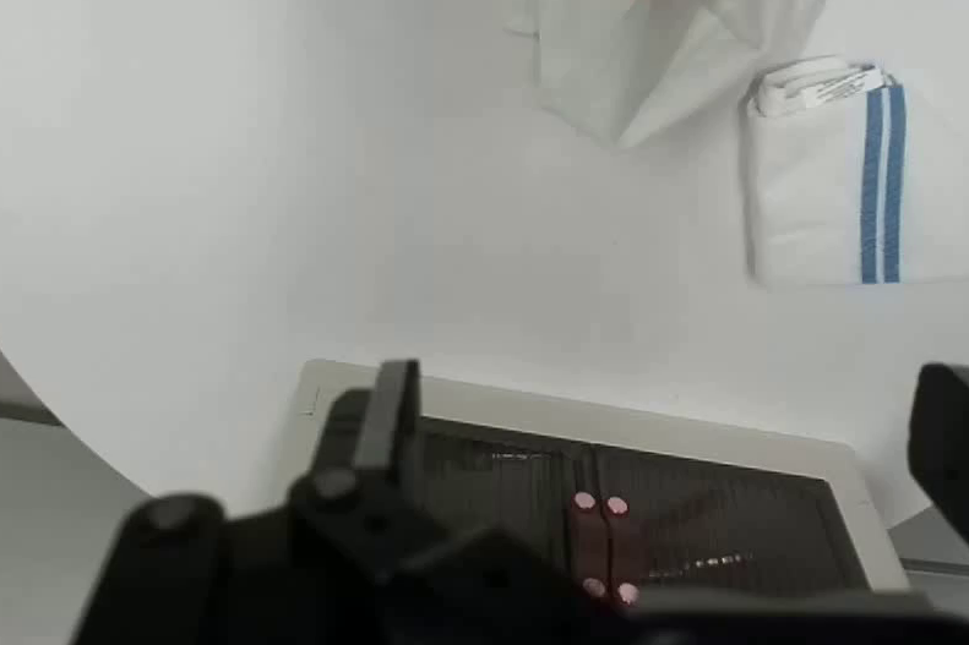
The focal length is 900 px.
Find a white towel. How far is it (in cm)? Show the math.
Pixel: (870, 203)
Edge pixels: (869, 66), (872, 282)
Span in the image = √((872 − 869)² + (282 − 66)²) = 216 px
Physical span ≈ 15.0 cm
Depth = focal length × physical span ÷ span in the image = 900 × 15.0 ÷ 216 = 62.5 cm
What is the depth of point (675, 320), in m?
0.71
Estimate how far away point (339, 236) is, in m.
0.68
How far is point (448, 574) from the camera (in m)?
0.09
